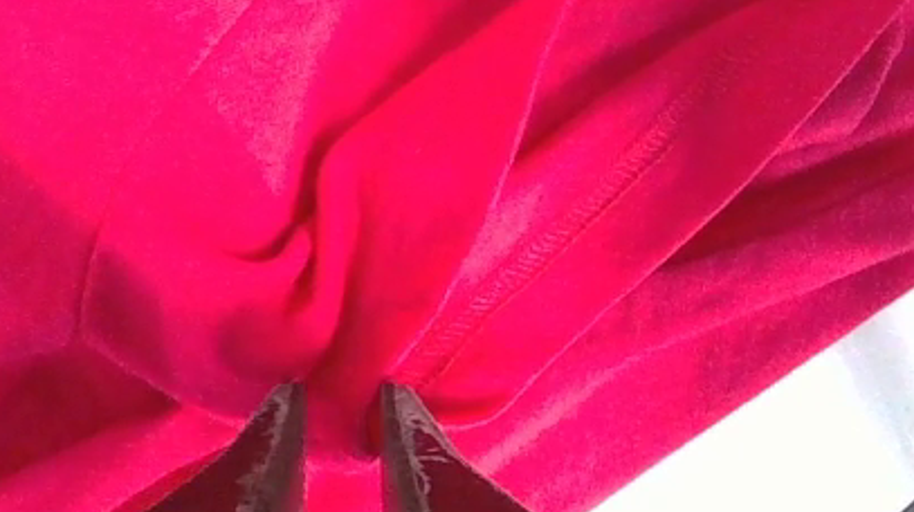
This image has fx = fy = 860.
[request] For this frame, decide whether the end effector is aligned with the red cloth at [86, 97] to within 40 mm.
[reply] No
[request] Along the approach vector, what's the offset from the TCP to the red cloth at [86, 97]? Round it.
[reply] About 1 in
